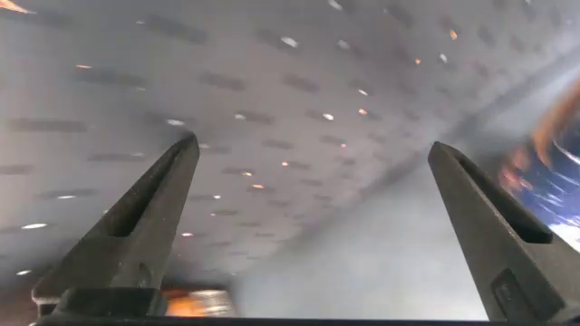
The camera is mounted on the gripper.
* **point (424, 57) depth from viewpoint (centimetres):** 15
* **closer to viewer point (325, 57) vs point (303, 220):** point (325, 57)
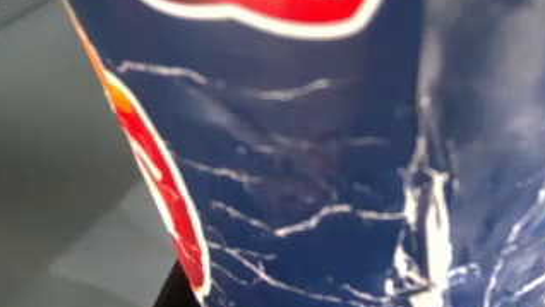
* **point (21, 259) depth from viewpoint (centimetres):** 28
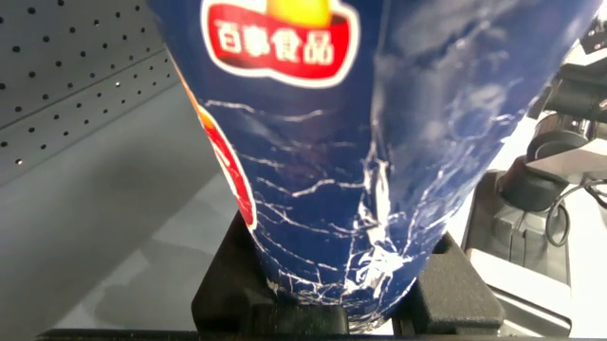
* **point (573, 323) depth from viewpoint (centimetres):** 40
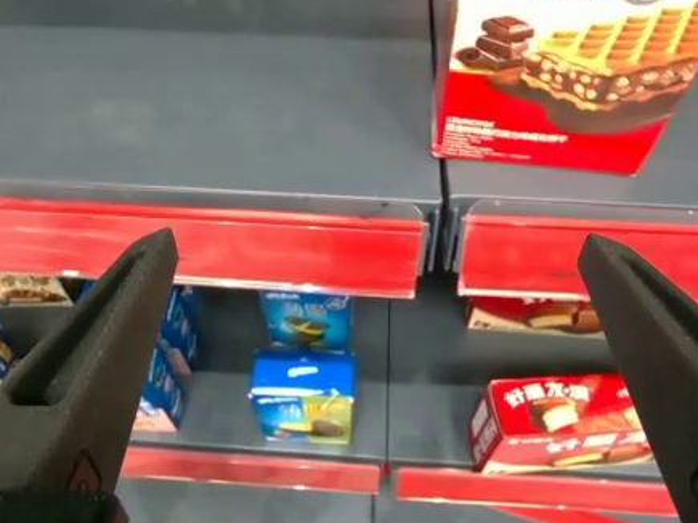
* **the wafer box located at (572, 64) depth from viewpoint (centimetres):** 21
